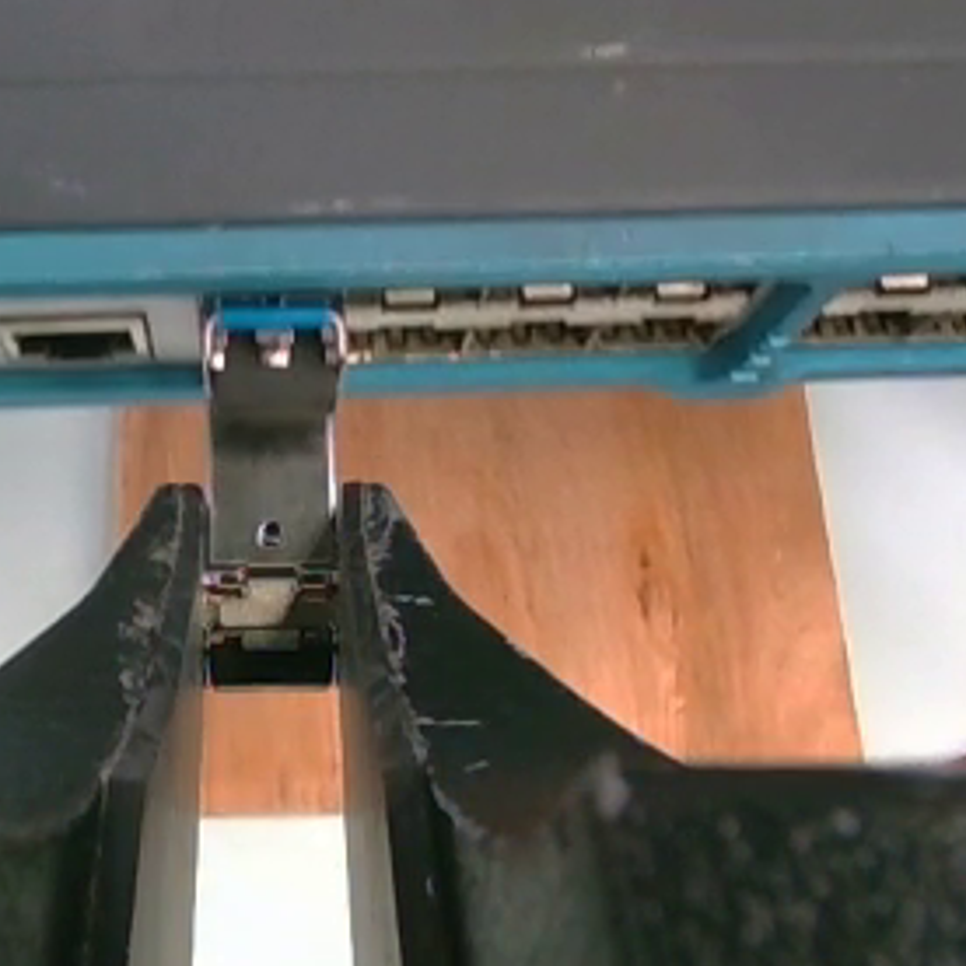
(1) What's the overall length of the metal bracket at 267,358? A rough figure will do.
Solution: Roughly 4 cm at its longest.
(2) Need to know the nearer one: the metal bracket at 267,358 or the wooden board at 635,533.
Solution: The metal bracket is closer.
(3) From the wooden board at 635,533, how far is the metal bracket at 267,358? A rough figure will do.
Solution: They're about 30 cm apart.
